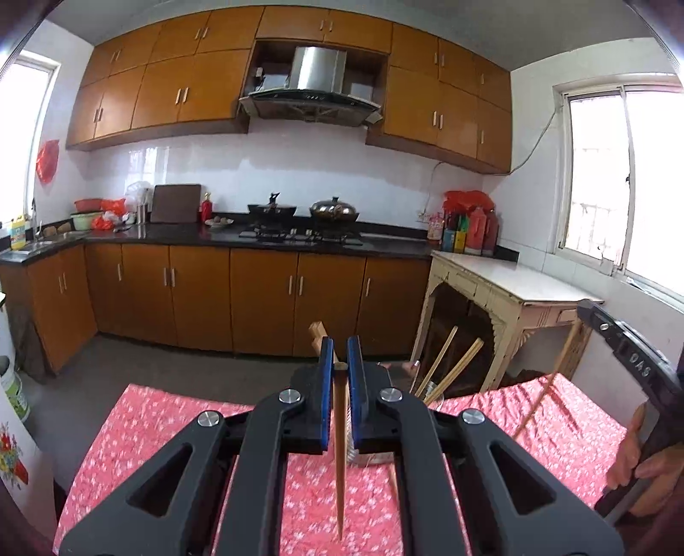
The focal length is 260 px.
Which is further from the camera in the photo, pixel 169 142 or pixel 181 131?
pixel 169 142

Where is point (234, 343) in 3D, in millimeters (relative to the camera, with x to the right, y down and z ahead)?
(-653, 401, 1496)

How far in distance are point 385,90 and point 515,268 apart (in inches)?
54.36

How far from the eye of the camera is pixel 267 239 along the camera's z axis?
1425mm

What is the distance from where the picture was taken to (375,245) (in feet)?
5.221

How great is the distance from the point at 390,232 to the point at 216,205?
1.344 meters

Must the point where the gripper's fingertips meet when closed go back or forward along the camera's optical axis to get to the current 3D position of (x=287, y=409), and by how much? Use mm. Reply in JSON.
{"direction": "back", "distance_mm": 62}

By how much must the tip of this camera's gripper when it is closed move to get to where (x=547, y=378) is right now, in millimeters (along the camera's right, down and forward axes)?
(650, 282, 465)

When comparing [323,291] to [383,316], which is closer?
[323,291]

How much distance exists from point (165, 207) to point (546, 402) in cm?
233.3

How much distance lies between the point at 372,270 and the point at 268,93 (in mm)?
1203

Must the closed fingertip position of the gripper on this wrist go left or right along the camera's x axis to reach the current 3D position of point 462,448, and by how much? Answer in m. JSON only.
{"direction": "right", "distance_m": 0.032}

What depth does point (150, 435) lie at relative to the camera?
30.6 cm

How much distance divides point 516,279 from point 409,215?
1.146 metres

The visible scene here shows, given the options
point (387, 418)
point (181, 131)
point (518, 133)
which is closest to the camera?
point (387, 418)

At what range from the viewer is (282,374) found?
1469mm

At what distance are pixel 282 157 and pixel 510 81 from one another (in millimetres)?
2050

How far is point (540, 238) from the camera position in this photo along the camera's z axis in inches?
56.01

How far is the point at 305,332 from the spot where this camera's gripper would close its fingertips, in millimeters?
1462

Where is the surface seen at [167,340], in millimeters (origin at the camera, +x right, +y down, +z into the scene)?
(-1131, 408, 1413)

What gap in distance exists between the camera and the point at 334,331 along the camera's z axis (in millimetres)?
1579

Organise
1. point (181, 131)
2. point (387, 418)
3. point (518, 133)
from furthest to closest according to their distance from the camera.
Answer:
point (518, 133) → point (181, 131) → point (387, 418)

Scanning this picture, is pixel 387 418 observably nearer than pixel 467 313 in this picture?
Yes

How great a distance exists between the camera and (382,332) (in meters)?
1.640

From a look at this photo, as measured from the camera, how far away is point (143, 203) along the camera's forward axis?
1.550 meters

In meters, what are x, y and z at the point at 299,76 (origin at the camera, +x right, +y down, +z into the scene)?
(-0.266, -1.276, 1.305)

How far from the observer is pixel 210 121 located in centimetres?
126.1
